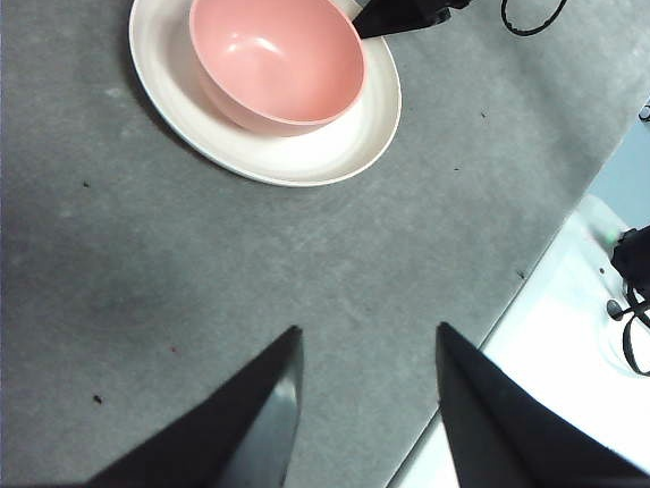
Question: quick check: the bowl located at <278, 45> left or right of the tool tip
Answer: Left.

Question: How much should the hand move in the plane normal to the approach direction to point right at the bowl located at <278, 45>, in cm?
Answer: Left: 7.5 cm, up: 5.4 cm.

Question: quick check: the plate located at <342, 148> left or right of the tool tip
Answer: Left.

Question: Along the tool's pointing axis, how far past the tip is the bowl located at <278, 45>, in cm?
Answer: 32.7 cm.

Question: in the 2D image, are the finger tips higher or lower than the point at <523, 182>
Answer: Lower.

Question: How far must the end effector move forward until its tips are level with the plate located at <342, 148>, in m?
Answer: 0.290 m.

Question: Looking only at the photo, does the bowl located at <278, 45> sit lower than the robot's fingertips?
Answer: No.

